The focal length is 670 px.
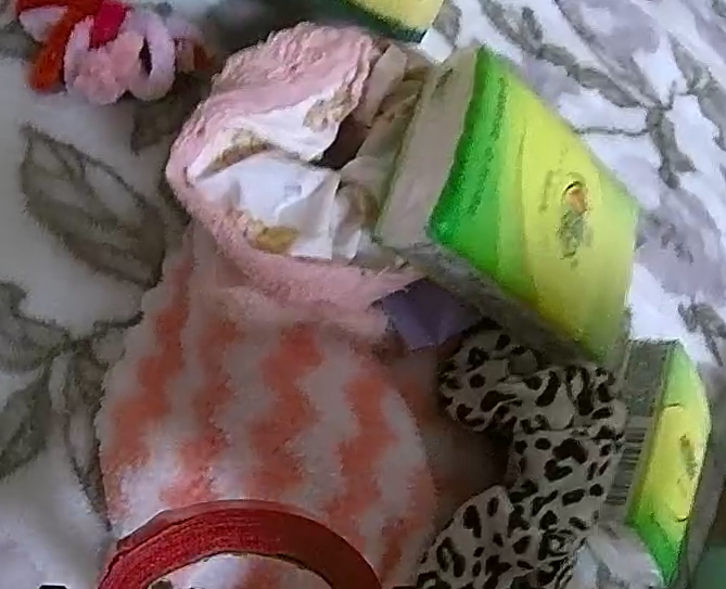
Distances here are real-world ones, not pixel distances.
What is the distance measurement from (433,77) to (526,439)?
8.2 cm

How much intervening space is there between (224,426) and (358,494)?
32 mm

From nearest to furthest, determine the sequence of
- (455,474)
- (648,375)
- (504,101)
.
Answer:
(504,101), (455,474), (648,375)

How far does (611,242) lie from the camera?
151 mm

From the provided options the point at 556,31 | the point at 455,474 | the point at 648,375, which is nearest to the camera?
the point at 455,474

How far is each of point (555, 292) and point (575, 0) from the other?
0.193 metres

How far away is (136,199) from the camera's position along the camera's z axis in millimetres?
166

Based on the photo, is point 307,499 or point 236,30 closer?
point 307,499

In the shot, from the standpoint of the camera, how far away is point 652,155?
0.261 meters

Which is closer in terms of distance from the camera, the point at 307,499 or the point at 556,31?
the point at 307,499

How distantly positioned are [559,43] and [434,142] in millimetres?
165

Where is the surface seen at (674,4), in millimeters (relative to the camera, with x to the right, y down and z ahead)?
(179, -168, 321)

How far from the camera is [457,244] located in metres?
0.122

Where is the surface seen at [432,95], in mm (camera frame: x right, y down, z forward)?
(16, -42, 138)

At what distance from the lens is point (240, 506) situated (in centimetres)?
10.6

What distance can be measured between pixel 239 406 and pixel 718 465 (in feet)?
0.645

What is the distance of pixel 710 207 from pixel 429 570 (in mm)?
220

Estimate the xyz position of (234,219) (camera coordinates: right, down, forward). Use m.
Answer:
(-0.025, -0.015, 0.130)

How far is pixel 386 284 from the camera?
141mm

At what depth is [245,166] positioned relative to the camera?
0.133m

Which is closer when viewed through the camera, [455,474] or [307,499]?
[307,499]

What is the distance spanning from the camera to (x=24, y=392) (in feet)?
0.461

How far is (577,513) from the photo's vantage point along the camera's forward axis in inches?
5.78
